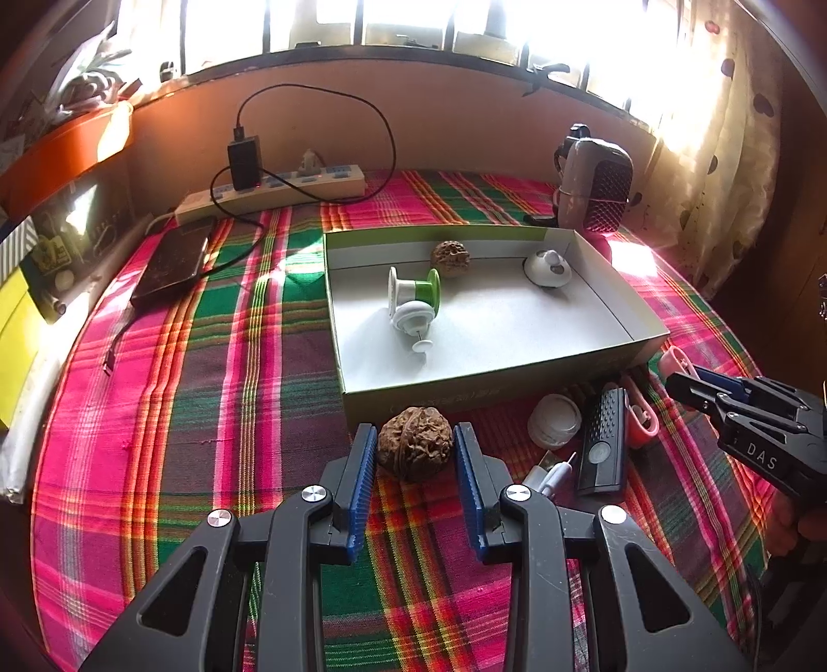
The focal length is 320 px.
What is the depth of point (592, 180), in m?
0.28
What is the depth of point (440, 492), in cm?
14.0
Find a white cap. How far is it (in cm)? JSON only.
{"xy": [555, 421], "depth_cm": 15.1}
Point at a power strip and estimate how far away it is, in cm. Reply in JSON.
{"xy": [340, 180], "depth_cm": 34.4}
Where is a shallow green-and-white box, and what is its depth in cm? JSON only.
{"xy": [506, 337], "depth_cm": 21.3}
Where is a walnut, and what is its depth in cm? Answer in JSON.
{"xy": [417, 439], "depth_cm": 10.6}
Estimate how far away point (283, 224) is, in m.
0.31
